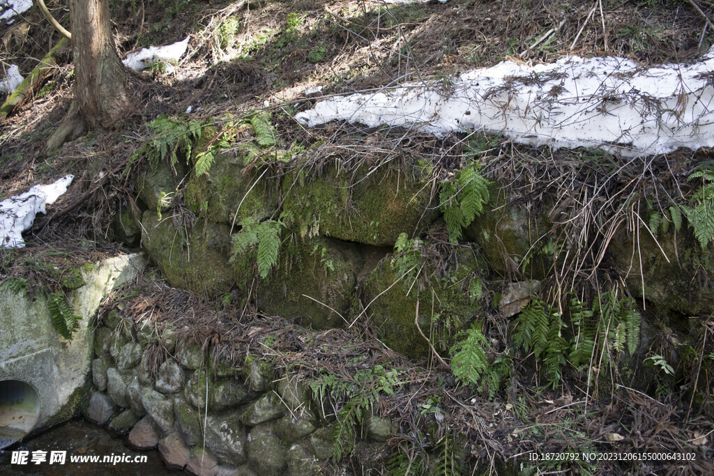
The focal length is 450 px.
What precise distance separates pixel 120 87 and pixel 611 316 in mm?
6738

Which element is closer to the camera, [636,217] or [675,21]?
[636,217]

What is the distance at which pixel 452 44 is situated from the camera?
4867mm

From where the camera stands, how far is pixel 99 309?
5160 millimetres

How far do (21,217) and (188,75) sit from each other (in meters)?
3.00

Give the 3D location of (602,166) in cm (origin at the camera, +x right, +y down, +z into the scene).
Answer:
(185, -54, 341)

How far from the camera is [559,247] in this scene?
3.28 m

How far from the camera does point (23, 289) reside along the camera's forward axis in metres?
4.65

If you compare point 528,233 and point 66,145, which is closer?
point 528,233

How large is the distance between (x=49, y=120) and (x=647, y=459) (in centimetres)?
865

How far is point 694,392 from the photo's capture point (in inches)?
117

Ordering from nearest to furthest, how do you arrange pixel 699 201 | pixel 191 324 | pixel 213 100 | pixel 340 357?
pixel 699 201, pixel 340 357, pixel 191 324, pixel 213 100

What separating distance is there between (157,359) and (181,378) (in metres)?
0.34

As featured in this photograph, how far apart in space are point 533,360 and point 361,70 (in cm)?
364

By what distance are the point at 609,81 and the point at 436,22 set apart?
7.71 ft

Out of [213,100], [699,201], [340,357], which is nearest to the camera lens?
[699,201]

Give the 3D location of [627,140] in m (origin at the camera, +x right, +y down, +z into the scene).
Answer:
(2.08, -0.75, 3.47)

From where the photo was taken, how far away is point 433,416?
327 centimetres

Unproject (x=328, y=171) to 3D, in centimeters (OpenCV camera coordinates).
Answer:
(-27, -63, 427)

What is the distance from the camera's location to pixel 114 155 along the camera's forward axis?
5.90 m

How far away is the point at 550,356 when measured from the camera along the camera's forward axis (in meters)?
3.31

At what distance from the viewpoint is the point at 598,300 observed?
10.4 feet

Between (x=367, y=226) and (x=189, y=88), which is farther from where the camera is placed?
(x=189, y=88)
